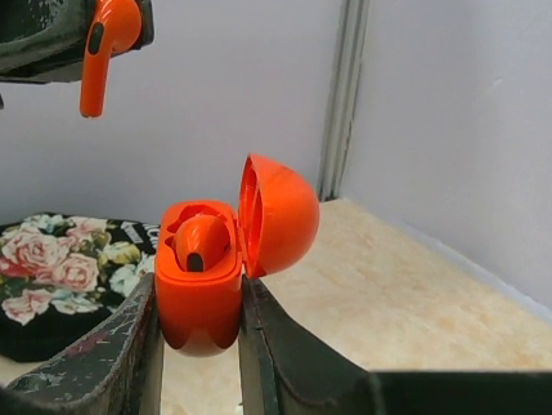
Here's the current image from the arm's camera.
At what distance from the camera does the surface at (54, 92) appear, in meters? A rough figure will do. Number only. 0.64
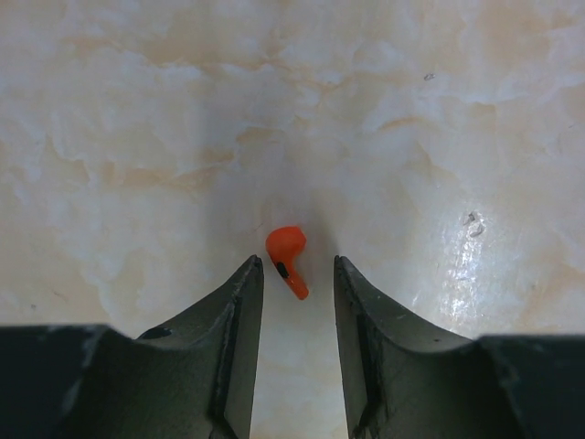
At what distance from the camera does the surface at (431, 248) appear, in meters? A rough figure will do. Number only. 0.15
